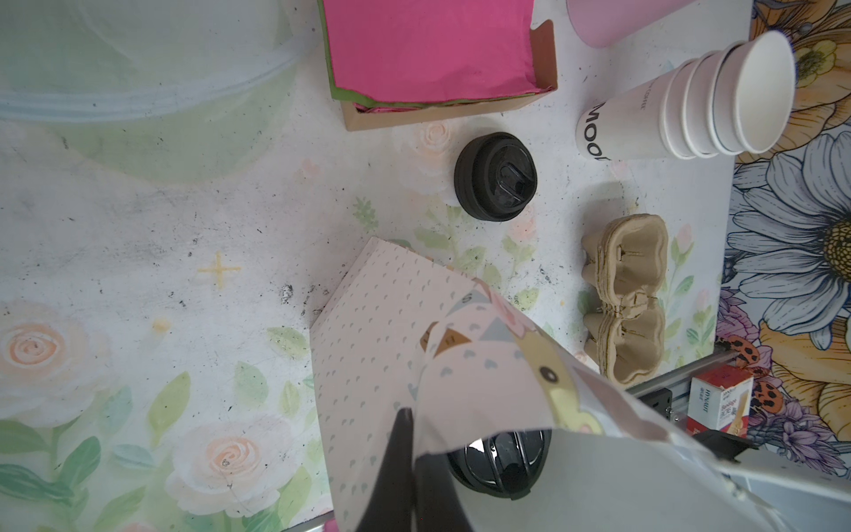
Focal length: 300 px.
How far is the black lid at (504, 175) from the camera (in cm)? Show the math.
True span ≈ 8.9 cm
Opposite edges: (455, 189), (534, 167)
Apparent span = √((534 − 455)² + (189 − 167)²) = 82 px
Distance = focal length × true span ÷ apparent span = 300 × 8.9 ÷ 82 = 32.6 cm
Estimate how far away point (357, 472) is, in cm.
14.0
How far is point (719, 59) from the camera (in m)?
0.25
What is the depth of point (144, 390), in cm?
25.7
